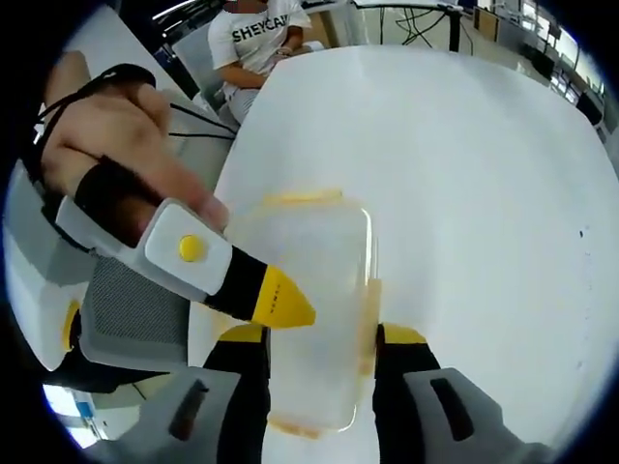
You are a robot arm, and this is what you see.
Question: ok so the spot at <204, 345> and the spot at <211, 81>, which one is further away from the camera in this shot
Answer: The spot at <211, 81>.

Question: ok so the spot at <452, 163> and the spot at <390, 121>, which one is further away from the camera in this shot
Answer: The spot at <390, 121>.

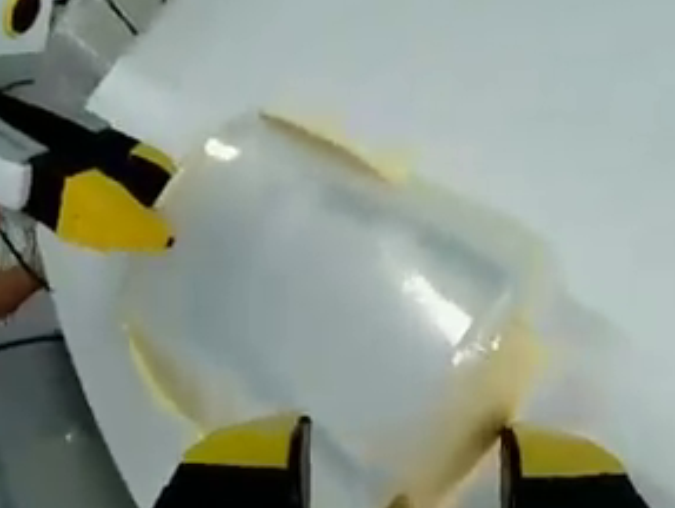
Question: ok so the spot at <156, 483> and the spot at <483, 469>, which one is further away from the camera in this shot
Answer: The spot at <156, 483>.

Question: ok so the spot at <203, 97> and the spot at <330, 29>, which one is further away from the camera in this shot
Answer: The spot at <203, 97>.

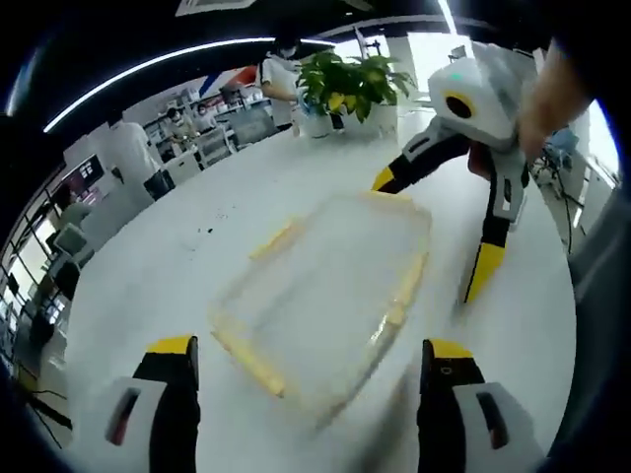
Question: ok so the spot at <268, 280> and the spot at <179, 158>, which one is further away from the camera in this shot
Answer: The spot at <179, 158>.

Question: ok so the spot at <193, 117> and the spot at <263, 211>, which one is further away from the camera in this shot
Answer: The spot at <193, 117>.

